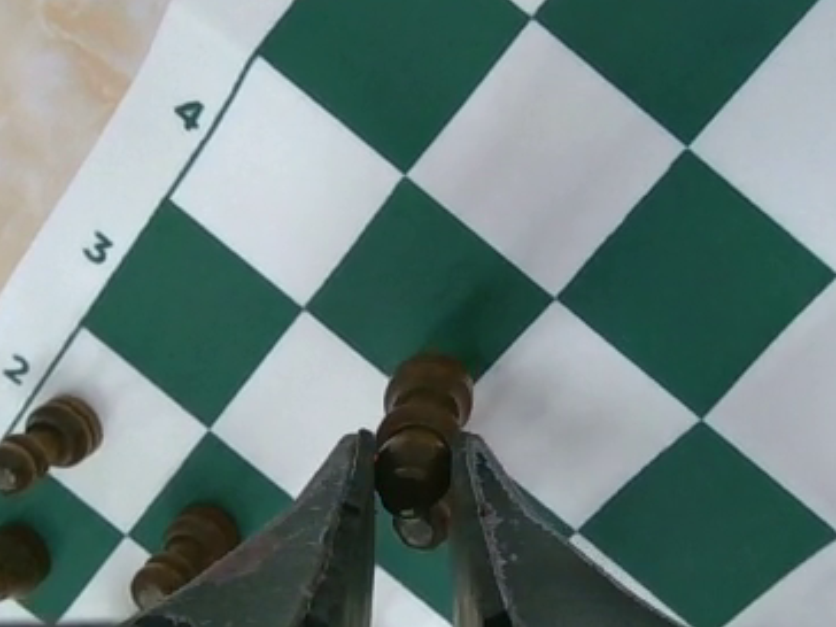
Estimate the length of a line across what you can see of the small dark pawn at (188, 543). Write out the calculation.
Real size ≈ 2.6 cm
Opposite edges: (131, 587), (227, 515)
Size in the image = √((227 − 131)² + (587 − 515)²) = 120 px
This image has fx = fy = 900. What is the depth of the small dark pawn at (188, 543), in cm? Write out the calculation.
Distance = focal length × real size ÷ size in the image = 900 × 2.6 ÷ 120 = 19.5 cm
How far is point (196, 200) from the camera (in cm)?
18.6
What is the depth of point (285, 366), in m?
0.192
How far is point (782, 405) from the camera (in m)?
0.174
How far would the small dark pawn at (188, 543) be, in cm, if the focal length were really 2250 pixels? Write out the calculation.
Distance = focal length × real size ÷ size in the image = 2250 × 2.6 ÷ 120 = 48.8 cm
